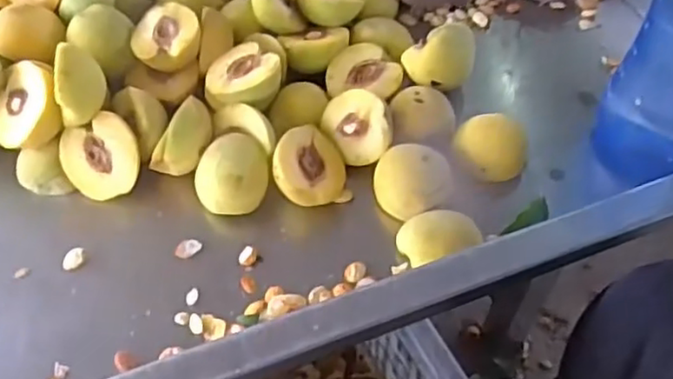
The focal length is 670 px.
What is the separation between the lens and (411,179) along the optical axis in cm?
48.4

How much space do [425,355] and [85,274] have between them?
0.295 meters

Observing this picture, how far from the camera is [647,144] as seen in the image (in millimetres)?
477

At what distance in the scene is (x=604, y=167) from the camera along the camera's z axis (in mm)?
511

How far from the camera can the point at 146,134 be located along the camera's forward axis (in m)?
0.502

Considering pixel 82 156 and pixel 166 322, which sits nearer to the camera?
pixel 166 322

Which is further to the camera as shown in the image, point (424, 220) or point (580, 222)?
point (424, 220)

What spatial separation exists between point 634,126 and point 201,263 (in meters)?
0.328

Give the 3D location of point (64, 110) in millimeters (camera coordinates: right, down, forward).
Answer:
(-197, -57, 479)

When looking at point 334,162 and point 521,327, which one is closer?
point 334,162

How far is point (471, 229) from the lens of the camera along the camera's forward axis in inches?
18.13

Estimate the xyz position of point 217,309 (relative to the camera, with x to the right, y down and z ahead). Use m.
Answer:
(-0.081, 0.081, 0.451)

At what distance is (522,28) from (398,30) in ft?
0.428

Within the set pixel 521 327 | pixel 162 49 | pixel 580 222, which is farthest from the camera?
pixel 521 327

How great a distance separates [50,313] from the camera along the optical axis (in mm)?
458

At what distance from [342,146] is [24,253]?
0.249 metres

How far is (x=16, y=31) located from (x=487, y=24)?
15.96 inches

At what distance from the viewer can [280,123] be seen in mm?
525

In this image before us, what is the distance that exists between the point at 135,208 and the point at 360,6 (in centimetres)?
25.9

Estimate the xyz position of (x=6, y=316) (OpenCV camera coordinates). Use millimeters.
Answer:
(-227, 88, 458)

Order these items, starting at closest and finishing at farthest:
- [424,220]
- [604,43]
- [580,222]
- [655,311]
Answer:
[655,311], [580,222], [424,220], [604,43]

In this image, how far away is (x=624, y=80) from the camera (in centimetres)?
47.8

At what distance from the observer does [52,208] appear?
1.674 feet
